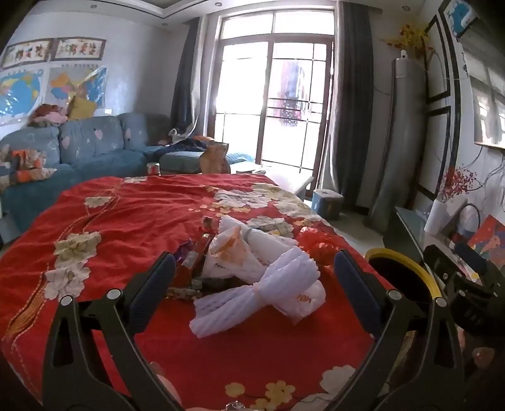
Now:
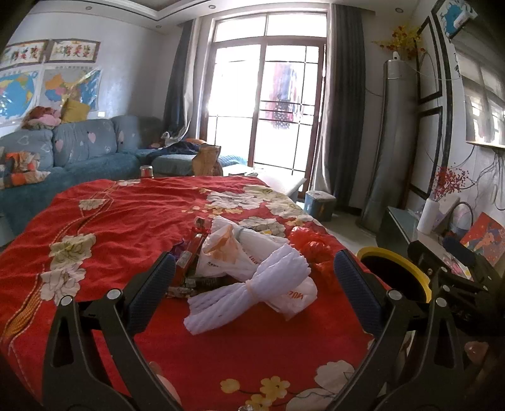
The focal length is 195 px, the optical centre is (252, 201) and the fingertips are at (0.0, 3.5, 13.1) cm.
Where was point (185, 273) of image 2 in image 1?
[191, 274]
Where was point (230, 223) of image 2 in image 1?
[238, 223]
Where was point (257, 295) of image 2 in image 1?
[264, 299]
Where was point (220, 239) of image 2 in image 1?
[228, 240]
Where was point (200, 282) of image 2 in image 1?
[206, 284]
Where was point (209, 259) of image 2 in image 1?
[216, 261]
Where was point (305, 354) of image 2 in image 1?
[311, 359]
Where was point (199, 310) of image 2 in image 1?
[205, 313]
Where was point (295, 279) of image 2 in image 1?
[304, 282]
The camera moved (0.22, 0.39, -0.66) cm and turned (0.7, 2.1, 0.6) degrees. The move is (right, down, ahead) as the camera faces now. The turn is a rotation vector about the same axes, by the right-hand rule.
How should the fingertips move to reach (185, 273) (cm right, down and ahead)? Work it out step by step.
Match in image 1: (191, 274)
Lens distortion: small
Corrected for the turn = (191, 274) rotated by (-0.7, -2.1, -0.6) degrees = (184, 278)
Disparity in y = 278 − 273 = 5 px, too small to triangulate
Estimated depth ≈ 24.8 cm
Right of the camera ≈ -9.4 cm
Down from the camera ≈ 10.1 cm
Offset = (right, down, depth) − fingertips = (-9.4, 10.1, 24.8) − (0.0, 3.5, 13.1) = (-9.4, 6.6, 11.7) cm
Between the fingers? no
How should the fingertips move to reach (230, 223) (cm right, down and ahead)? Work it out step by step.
Match in image 1: (238, 223)
Lens distortion: small
Corrected for the turn = (238, 223) rotated by (-0.7, -2.1, -0.6) degrees = (231, 226)
Disparity in y = 226 − 223 = 3 px, too small to triangulate
Estimated depth ≈ 31.9 cm
Right of the camera = (x − centre x) × depth / focal length = (230 − 252) × 31.9 / 195 = -3.6 cm
Down from the camera = (y − centre y) × depth / focal length = (223 − 201) × 31.9 / 195 = 3.6 cm
Offset = (right, down, depth) − fingertips = (-3.6, 3.6, 31.9) − (0.0, 3.5, 13.1) = (-3.6, 0.1, 18.8) cm
Between the fingers? no
